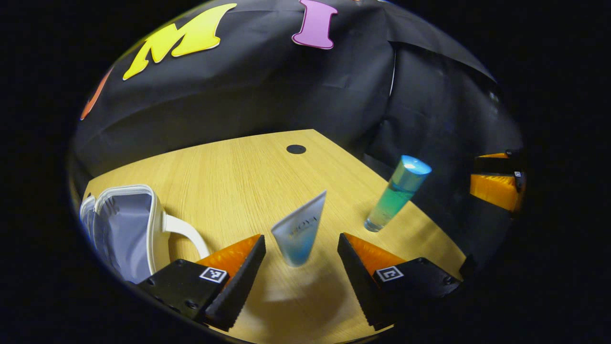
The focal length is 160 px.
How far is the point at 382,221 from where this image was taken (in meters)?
0.197

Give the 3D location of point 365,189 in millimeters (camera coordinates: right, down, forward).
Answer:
(127, 38, 298)

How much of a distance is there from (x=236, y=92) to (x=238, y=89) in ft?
0.044

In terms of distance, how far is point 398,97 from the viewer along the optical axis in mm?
528

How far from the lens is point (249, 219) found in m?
0.214

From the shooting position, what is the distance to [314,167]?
0.347 metres

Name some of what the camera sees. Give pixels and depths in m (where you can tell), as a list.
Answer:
- white suitcase [126,230]
- wooden table [229,167]: 0.314 m
- teal bottle [395,193]: 0.164 m
- pale blue tube [298,231]

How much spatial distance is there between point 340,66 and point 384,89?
0.290 m

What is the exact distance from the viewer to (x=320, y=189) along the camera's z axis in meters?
0.288

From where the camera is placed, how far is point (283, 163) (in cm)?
34.7

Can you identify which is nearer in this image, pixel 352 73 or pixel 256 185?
pixel 256 185

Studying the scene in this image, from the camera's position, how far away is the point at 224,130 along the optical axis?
38.1cm

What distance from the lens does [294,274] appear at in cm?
15.2

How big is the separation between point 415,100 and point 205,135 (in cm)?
82.2

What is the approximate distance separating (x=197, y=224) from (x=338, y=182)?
0.283 metres

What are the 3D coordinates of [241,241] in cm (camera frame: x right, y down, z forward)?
(-5.8, 7.1, 11.7)

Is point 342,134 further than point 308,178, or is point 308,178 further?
point 342,134
